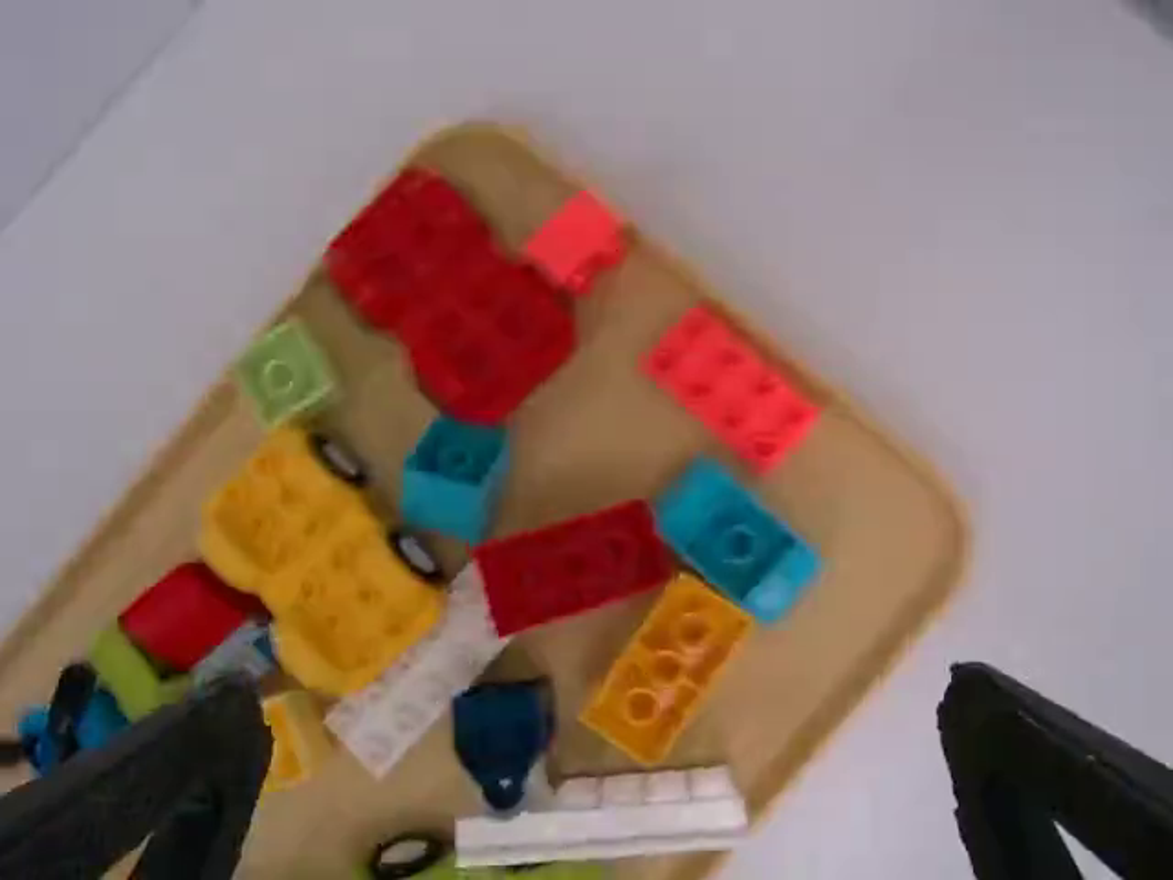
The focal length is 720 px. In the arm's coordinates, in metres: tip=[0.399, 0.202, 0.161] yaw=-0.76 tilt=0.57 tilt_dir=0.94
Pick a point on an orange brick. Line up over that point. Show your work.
Orange brick: at (669, 666)
Spot straight below the gripper: (642, 595)
Offset right in the picture ≈ 0.010 m
Offset up in the picture ≈ -0.026 m
Picture right, in the arm's axes = (cos(yaw), sin(yaw)) = (cos(-0.76), sin(-0.76)) = (0.725, -0.689)
Picture up, in the arm's axes = (-sin(yaw), cos(yaw)) = (0.689, 0.725)
Move = offset right * picture right + offset up * picture up = 0.010 * (0.725, -0.689) + (-0.026) * (0.689, 0.725) = (-0.011, -0.026) m
New position = tip + move = (0.399, 0.202) + (-0.011, -0.026) = (0.388, 0.176) m
Distance to move = sqrt((-0.011)^2 + (-0.026)^2) = 0.028 m
Lined up before the move (within 0.02 m)? 0.028 >= 0.02, so no
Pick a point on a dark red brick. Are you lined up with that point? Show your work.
Dark red brick: at (572, 571)
Spot straight below the gripper: (642, 595)
Offset right in the picture ≈ -0.025 m
Offset up in the picture ≈ 0.008 m
Picture right, in the arm's axes = (cos(yaw), sin(yaw)) = (cos(-0.76), sin(-0.76)) = (0.725, -0.689)
Picture up, in the arm's axes = (-sin(yaw), cos(yaw)) = (0.689, 0.725)
Move = offset right * picture right + offset up * picture up = -0.025 * (0.725, -0.689) + 0.008 * (0.689, 0.725) = (-0.013, 0.023) m
New position = tip + move = (0.399, 0.202) + (-0.013, 0.023) = (0.386, 0.225) m
Distance to move = sqrt((-0.013)^2 + 0.023^2) = 0.026 m
Lined up (within 0.02 m)? 0.026 >= 0.02, so no
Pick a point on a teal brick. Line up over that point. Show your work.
Teal brick: at (737, 536)
Spot straight below the gripper: (642, 595)
Offset right in the picture ≈ 0.034 m
Offset up in the picture ≈ 0.020 m
Picture right, in the arm's axes = (cos(yaw), sin(yaw)) = (cos(-0.76), sin(-0.76)) = (0.725, -0.689)
Picture up, in the arm's axes = (-sin(yaw), cos(yaw)) = (0.689, 0.725)
Move = offset right * picture right + offset up * picture up = 0.034 * (0.725, -0.689) + 0.020 * (0.689, 0.725) = (0.038, -0.009) m
New position = tip + move = (0.399, 0.202) + (0.038, -0.009) = (0.437, 0.193) m
Distance to move = sqrt(0.038^2 + (-0.009)^2) = 0.039 m
Lined up before the move (within 0.02 m)? 0.039 >= 0.02, so no
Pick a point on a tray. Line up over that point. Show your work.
Tray: at (880, 497)
Spot straight below the gripper: (642, 595)
Offset right in the picture ≈ 0.091 m
Offset up in the picture ≈ 0.034 m
Picture right, in the arm's axes = (cos(yaw), sin(yaw)) = (cos(-0.76), sin(-0.76)) = (0.725, -0.689)
Picture up, in the arm's axes = (-sin(yaw), cos(yaw)) = (0.689, 0.725)
Move = offset right * picture right + offset up * picture up = 0.091 * (0.725, -0.689) + 0.034 * (0.689, 0.725) = (0.089, -0.038) m
New position = tip + move = (0.399, 0.202) + (0.089, -0.038) = (0.488, 0.164) m
Distance to move = sqrt(0.089^2 + (-0.038)^2) = 0.097 m
Lined up before the move (within 0.02 m)? 0.097 >= 0.02, so no
